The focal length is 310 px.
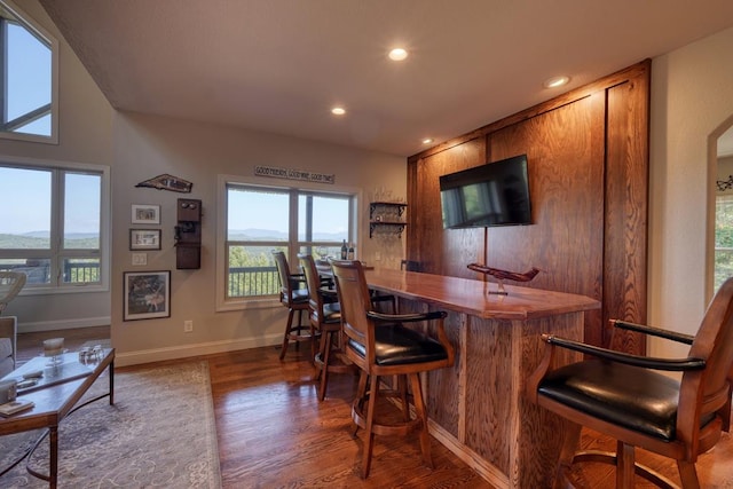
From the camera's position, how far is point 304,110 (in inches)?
125

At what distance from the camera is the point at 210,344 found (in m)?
3.55

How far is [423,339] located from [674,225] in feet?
6.55

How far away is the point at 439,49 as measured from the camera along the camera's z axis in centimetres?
218

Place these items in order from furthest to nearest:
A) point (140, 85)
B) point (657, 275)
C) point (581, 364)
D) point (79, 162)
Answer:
1. point (79, 162)
2. point (140, 85)
3. point (657, 275)
4. point (581, 364)

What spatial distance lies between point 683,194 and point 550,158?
1.00m

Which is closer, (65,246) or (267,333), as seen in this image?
(267,333)

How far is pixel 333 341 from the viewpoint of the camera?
11.4ft

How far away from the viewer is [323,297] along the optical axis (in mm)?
2736

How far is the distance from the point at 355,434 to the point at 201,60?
2.84 m

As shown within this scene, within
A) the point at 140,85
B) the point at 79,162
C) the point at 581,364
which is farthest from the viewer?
the point at 79,162

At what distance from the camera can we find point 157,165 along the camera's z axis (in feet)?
10.9

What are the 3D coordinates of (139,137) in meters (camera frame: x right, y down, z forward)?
(-2.36, -1.11, 3.25)

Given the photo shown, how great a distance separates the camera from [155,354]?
3.29 m

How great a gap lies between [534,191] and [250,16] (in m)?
2.74

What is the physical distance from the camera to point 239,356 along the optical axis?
344 cm

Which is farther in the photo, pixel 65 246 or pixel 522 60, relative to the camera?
pixel 65 246

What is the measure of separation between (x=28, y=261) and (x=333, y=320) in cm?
492

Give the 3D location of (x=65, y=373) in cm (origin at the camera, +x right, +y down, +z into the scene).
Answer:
(-177, 76, 185)

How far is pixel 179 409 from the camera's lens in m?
2.31

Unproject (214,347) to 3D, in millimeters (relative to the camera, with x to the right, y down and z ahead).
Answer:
(-1721, 1169, 3557)

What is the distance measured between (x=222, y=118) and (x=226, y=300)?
2.05 metres

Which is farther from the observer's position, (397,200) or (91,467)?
(397,200)
